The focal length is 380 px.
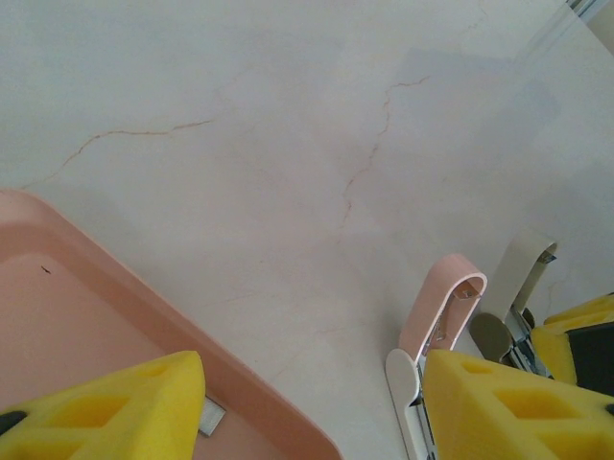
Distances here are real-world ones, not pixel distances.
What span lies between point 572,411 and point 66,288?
0.19 metres

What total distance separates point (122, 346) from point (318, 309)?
9.7 cm

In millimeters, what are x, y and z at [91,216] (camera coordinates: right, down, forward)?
(-111, -7, 192)

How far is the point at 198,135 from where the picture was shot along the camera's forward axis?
239 mm

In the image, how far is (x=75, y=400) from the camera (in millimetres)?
69

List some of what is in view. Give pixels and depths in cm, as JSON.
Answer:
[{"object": "shallow pink tray", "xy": [58, 326], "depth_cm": 16.1}, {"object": "table", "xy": [288, 144], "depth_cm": 26.1}, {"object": "stapler", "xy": [443, 314], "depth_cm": 18.1}]

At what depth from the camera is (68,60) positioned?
9.25 inches

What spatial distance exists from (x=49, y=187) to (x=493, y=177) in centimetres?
31.8

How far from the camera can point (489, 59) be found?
42.8 centimetres

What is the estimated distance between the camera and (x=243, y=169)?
0.780 ft

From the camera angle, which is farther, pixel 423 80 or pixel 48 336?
pixel 423 80

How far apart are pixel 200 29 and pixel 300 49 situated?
8.2cm

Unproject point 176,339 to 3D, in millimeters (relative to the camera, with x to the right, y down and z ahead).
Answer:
(-54, 46, 155)

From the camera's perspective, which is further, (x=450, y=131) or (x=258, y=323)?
(x=450, y=131)

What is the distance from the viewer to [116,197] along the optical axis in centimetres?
20.1

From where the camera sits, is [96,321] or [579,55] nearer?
[96,321]

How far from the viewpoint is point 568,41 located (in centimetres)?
54.1

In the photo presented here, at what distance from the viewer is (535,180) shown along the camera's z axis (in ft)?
1.11
